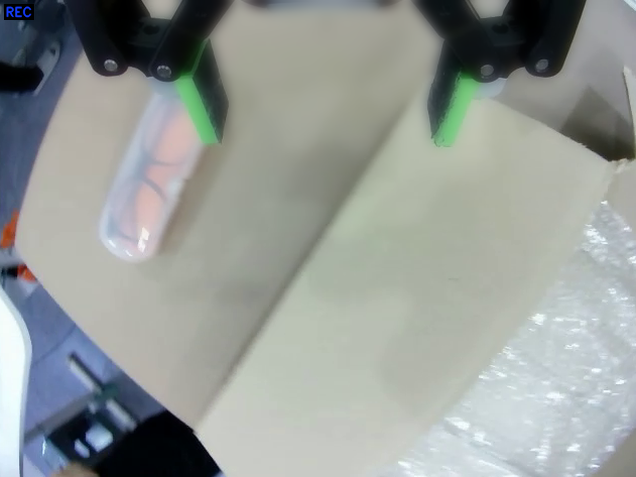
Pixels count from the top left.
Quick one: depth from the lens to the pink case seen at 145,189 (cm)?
The depth is 30.4 centimeters.
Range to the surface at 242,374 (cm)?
Roughly 25.4 centimeters from the viewpoint.
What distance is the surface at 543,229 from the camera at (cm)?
Depth: 16.5 centimeters.
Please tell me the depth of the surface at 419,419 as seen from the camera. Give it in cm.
Estimated at 18.2 centimeters.
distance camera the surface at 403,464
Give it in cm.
I'd estimate 25.5 centimeters.
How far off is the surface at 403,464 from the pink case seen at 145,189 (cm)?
They're about 32.8 centimeters apart.
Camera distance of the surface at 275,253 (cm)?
Estimated at 28.6 centimeters.
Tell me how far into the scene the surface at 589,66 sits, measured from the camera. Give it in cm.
22.5 centimeters.
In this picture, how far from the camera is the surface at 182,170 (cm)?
It's 29.6 centimeters away.
